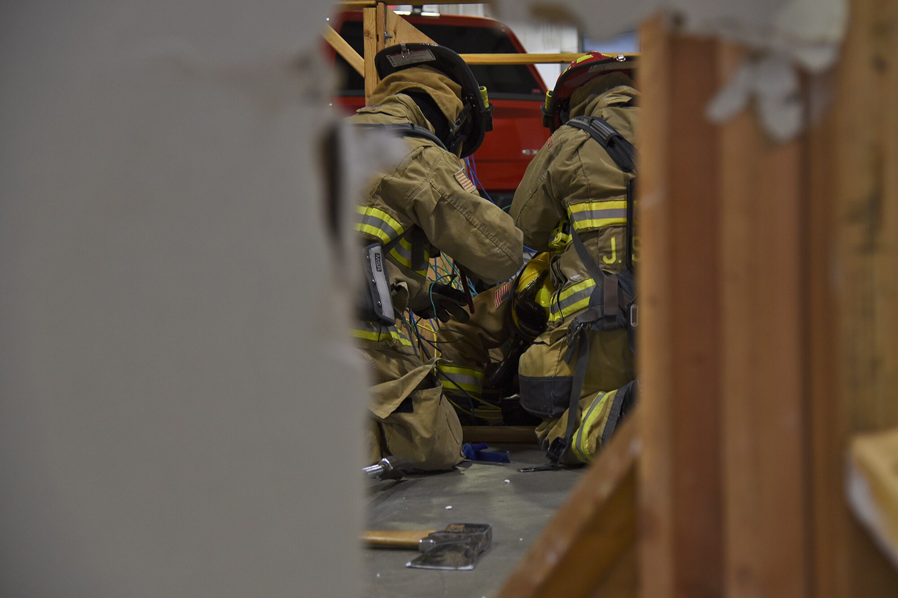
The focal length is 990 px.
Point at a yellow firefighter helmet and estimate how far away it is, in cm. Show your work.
Location: (532, 297)
Edge pixels: (525, 339), (539, 253)
Apparent size = √((539 − 525)² + (339 − 253)²) = 87 px
True size ≈ 28.8 cm
Depth = focal length × true size / apparent size = 990 × 28.8 / 87 = 327.7 cm
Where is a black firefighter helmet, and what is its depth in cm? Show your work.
Location: (457, 74)
Edge pixels: (402, 44), (486, 131)
Apparent size = √((486 − 402)² + (131 − 44)²) = 121 px
True size ≈ 38.5 cm
Depth = focal length × true size / apparent size = 990 × 38.5 / 121 = 315.0 cm
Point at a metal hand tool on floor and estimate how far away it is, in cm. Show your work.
Location: (438, 545)
Edge pixels: (362, 540), (491, 543)
Apparent size = √((491 − 362)² + (543 − 540)²) = 129 px
True size ≈ 29.8 cm
Depth = focal length × true size / apparent size = 990 × 29.8 / 129 = 228.7 cm
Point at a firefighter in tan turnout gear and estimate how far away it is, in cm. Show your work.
Location: (415, 234)
Edge pixels: (407, 457), (436, 48)
Apparent size = √((436 − 407)² + (457 − 48)²) = 410 px
True size ≈ 119.6 cm
Depth = focal length × true size / apparent size = 990 × 119.6 / 410 = 288.8 cm
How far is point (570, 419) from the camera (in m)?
2.83
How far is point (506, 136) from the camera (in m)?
4.59
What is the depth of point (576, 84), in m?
3.13
